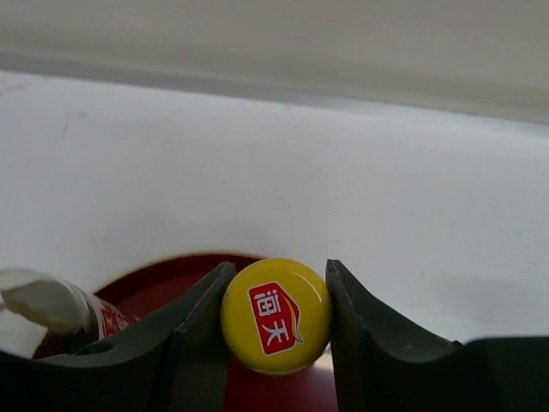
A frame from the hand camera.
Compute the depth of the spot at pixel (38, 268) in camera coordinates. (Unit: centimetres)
approximately 35.2 cm
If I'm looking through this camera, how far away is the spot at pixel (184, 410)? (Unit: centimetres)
approximately 7.8 cm
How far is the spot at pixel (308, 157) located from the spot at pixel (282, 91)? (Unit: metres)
approximately 0.089 m
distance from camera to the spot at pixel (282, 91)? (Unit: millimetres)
approximately 433 mm
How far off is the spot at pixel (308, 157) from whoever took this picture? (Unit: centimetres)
approximately 39.2 cm
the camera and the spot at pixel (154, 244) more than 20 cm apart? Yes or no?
yes
